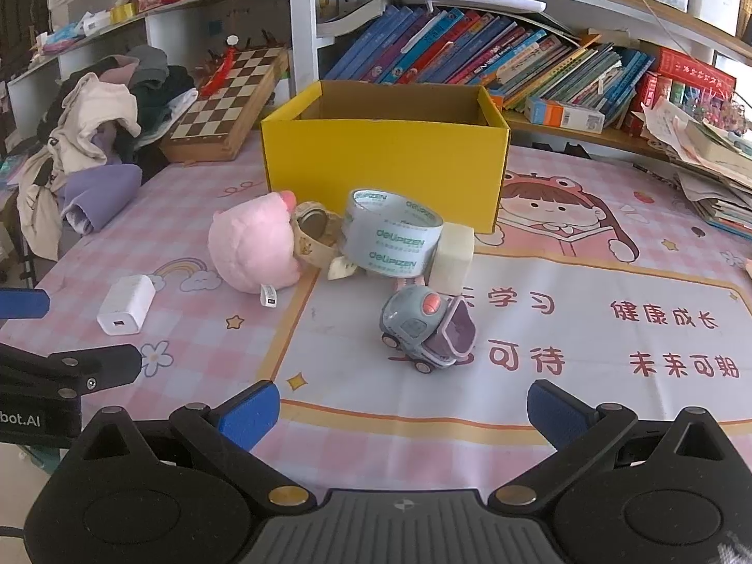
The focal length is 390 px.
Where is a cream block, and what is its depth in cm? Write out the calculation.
Pixel: (455, 258)
Opposite edges: (434, 253), (470, 265)
Span in the image = sqrt((470 - 434)**2 + (265 - 253)**2) = 38 px
Physical span ~ 3.1 cm
Depth = focal length * physical span / span in the image = 390 * 3.1 / 38 = 31.8 cm
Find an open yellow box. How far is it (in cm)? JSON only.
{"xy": [384, 164], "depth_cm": 36.0}
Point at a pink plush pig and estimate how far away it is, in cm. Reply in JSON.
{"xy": [254, 250], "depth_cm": 28.4}
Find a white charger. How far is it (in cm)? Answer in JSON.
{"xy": [126, 304], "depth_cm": 27.3}
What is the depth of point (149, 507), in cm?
4.6
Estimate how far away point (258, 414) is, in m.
0.11
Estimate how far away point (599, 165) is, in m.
0.59
